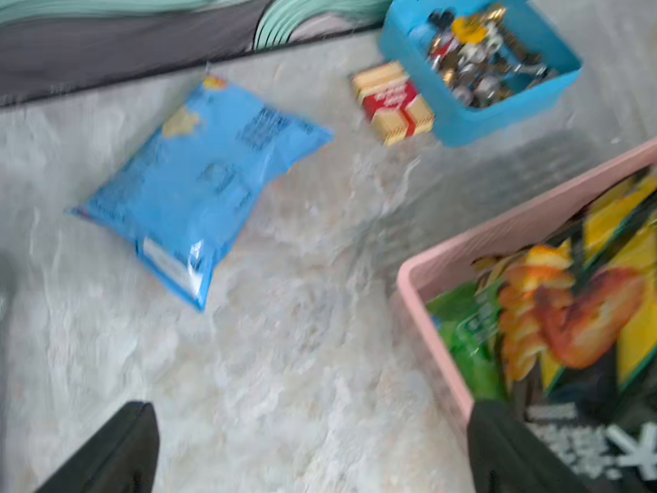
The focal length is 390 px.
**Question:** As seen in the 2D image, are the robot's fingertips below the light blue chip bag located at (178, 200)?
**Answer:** yes

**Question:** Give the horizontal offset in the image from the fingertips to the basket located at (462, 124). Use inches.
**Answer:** right 6.7 inches

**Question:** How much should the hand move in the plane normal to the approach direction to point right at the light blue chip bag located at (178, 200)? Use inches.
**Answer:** left 4.5 inches, down 2.5 inches

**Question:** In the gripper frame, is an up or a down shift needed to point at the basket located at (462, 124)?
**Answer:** down

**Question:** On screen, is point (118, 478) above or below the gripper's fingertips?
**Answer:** below

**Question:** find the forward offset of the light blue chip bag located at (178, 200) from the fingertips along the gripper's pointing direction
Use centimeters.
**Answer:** 23.9 centimeters

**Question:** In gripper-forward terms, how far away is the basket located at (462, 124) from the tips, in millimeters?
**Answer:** 365 millimeters

